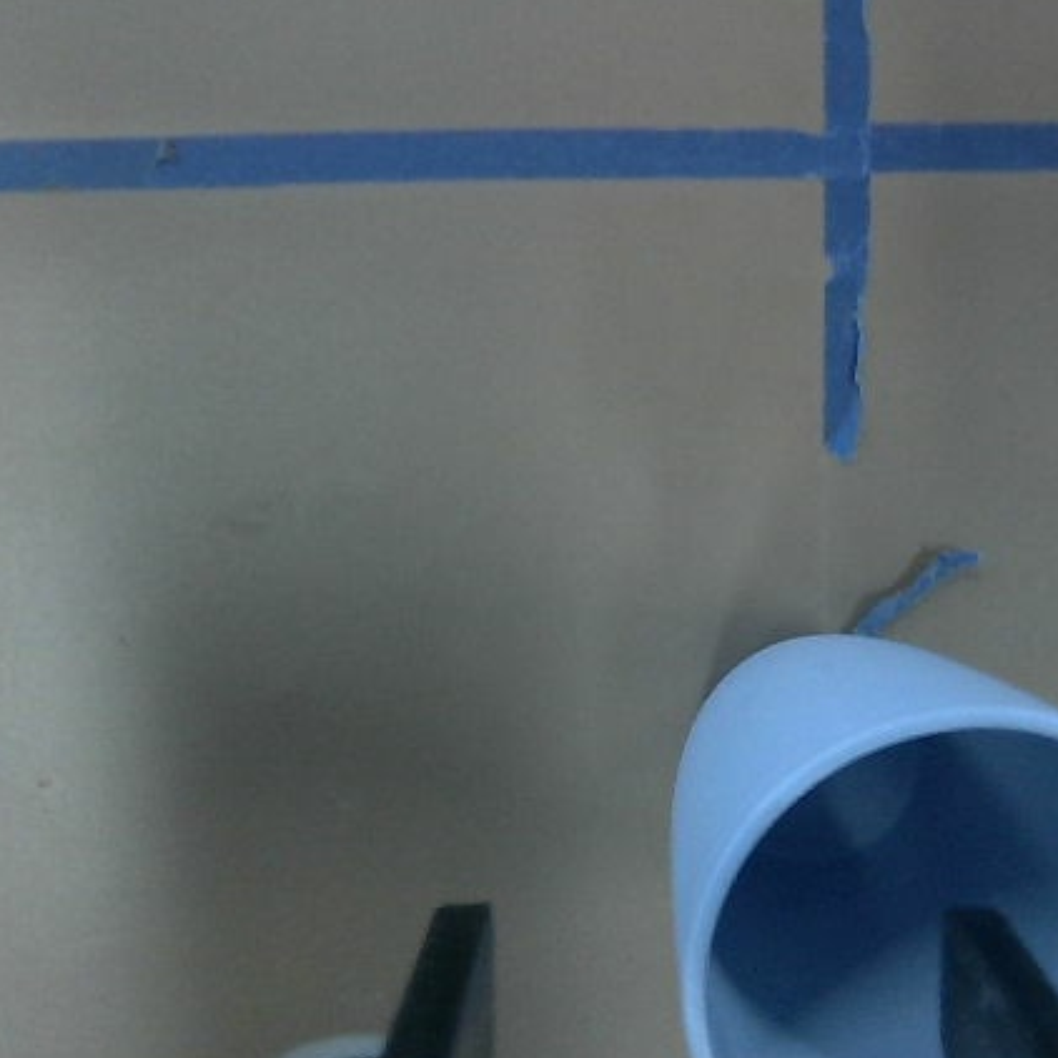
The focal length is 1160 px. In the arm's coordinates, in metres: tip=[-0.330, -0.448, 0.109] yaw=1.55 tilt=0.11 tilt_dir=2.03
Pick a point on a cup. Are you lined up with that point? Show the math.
Cup: pixel (871, 785)
Going straight down, the gripper lands at: (713, 968)
Error right in the image ≈ 0.052 m
Error up in the image ≈ -0.001 m
Image right, in the arm's axes = (cos(yaw), sin(yaw)) = (cos(1.55), sin(1.55)) = (0.021, 1.000)
Image up, in the arm's axes = (-sin(yaw), cos(yaw)) = (-1.000, 0.021)
Move = error right · image right + error up · image up = 0.052 · (0.021, 1.000) + (-0.001) · (-1.000, 0.021) = (0.002, 0.052) m
New position = tip + move = (-0.330, -0.448) + (0.002, 0.052) = (-0.328, -0.396) m
Length of the move = √(0.002² + 0.052²) = 0.052 m
Lined up (within 0.02 m)? 0.052 ≥ 0.02, so no
